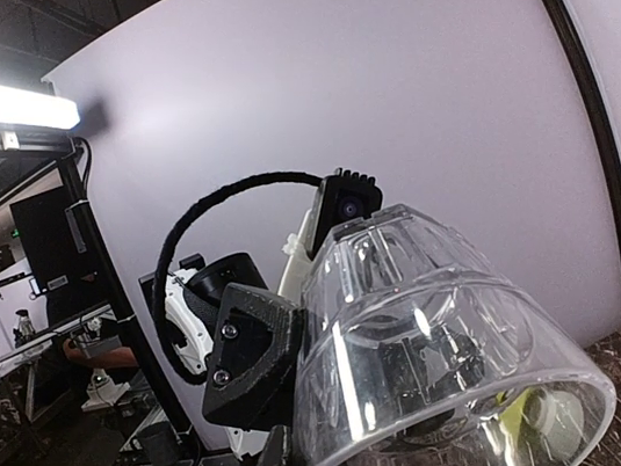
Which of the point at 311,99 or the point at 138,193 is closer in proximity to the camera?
the point at 311,99

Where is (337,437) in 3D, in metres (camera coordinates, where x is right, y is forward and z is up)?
(0.005, 0.067, -0.038)

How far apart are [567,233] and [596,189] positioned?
0.363ft

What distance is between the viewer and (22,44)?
6.702 feet

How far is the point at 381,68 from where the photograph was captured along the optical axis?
2.086 ft

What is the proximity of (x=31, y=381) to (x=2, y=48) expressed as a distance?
9.114 ft

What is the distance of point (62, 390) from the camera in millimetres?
3177

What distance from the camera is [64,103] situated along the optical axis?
60.2 cm

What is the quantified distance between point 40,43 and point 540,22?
3019 mm

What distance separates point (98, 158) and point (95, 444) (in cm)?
280.9

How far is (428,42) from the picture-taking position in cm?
62.1

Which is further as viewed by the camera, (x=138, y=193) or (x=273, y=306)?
(x=138, y=193)

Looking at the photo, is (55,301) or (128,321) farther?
(55,301)

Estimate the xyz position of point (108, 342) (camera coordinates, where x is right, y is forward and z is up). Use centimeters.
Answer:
(-48.1, 83.9, -26.0)

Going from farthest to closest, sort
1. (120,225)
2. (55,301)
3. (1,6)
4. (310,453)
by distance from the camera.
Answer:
1. (1,6)
2. (55,301)
3. (120,225)
4. (310,453)

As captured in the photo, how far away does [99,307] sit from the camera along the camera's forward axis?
83.7 centimetres

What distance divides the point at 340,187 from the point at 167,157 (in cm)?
55.4

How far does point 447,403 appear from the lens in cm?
6.5

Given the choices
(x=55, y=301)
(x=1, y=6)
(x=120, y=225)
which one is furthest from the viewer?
(x=1, y=6)

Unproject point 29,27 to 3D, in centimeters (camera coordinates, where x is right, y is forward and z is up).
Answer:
(-192.4, 201.3, 143.7)

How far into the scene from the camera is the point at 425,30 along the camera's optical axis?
24.32 inches

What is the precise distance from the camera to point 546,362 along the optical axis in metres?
0.071

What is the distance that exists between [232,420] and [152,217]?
623 mm
